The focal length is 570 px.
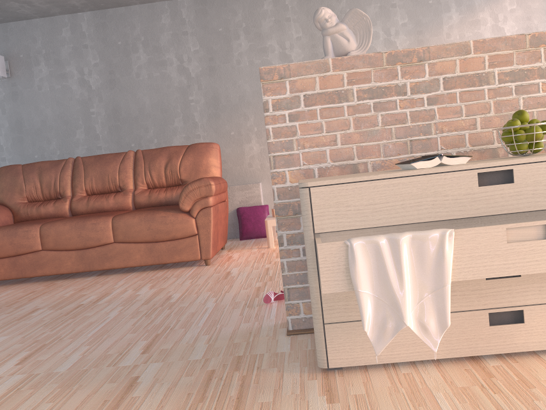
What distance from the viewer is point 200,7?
5782 mm

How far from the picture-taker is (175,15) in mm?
5800

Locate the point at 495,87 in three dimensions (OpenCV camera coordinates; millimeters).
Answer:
(831, -440, 2147)

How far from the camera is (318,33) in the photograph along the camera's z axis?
5743 millimetres

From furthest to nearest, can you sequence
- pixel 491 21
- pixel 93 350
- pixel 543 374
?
pixel 491 21 → pixel 93 350 → pixel 543 374

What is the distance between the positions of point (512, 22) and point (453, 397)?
200 inches

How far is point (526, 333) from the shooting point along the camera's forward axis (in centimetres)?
175

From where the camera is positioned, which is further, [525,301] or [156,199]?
[156,199]

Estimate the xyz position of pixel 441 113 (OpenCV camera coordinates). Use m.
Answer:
(0.64, -0.35, 2.16)

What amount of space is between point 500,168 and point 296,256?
84 cm

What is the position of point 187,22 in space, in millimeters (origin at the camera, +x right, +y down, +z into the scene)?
(-869, -1859, 5800)

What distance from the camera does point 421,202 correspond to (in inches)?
68.5

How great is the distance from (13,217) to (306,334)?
3604 mm

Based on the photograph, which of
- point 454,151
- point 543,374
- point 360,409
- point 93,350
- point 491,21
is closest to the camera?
point 360,409

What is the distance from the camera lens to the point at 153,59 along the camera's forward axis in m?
5.84

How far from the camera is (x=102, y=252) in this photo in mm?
4226

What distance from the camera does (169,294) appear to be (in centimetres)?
331

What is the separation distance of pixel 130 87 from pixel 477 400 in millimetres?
5123

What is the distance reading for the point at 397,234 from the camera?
1534 millimetres

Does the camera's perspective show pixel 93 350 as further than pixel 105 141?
No

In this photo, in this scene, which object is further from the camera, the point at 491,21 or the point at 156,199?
the point at 491,21

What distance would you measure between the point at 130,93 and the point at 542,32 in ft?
14.8

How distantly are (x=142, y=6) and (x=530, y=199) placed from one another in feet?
16.5
